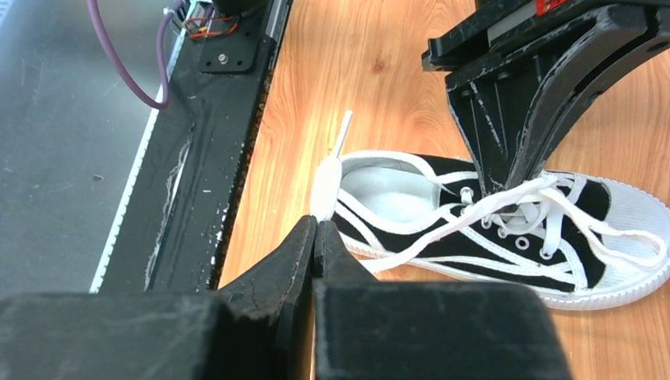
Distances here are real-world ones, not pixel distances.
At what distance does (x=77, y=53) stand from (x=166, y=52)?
15.0 cm

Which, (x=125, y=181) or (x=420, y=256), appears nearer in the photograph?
(x=420, y=256)

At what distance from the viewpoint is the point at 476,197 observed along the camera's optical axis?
255 millimetres

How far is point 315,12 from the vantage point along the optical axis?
0.43 metres

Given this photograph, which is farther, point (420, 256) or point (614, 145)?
point (614, 145)

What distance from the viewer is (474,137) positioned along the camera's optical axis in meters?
0.23

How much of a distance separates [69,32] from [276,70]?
341 mm

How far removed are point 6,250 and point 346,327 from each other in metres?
0.54

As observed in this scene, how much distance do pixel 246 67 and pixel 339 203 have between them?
9.15 inches

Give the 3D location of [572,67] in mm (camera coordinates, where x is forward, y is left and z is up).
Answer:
(158, -101, 52)

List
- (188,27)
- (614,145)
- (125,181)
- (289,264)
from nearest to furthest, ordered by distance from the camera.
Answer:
(289,264)
(614,145)
(125,181)
(188,27)

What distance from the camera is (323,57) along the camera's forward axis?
40.4 cm

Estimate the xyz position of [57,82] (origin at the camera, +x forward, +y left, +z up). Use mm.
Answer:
(493, 369, 143)

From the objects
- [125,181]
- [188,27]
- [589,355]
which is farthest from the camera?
[188,27]

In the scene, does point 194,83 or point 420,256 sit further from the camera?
point 194,83

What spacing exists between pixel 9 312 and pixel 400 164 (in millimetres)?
254

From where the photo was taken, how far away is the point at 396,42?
389 mm

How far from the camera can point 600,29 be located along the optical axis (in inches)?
5.51

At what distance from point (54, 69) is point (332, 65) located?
0.40 meters

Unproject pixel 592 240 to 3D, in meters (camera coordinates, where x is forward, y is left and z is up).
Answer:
(0.247, -0.169, -0.033)

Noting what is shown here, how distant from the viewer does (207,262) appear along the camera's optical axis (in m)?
0.36

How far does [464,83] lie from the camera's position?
0.21 meters

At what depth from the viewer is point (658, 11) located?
14.7 cm
